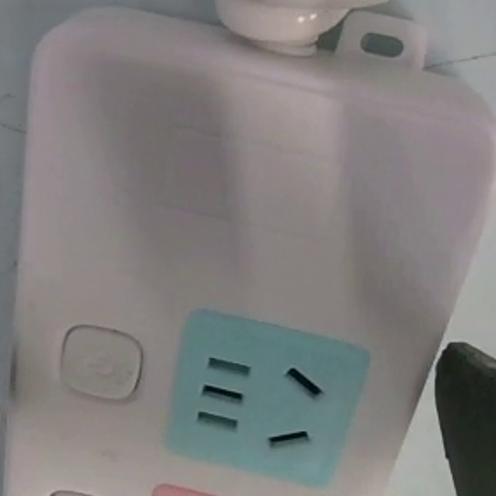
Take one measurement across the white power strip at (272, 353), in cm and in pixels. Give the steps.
True span ≈ 7.7 cm
Opposite edges: (16, 337), (430, 364)
Apparent span = √((430 − 16)² + (364 − 337)²) = 415 px
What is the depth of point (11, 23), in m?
0.148
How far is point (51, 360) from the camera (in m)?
0.143
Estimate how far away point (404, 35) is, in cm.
13.7
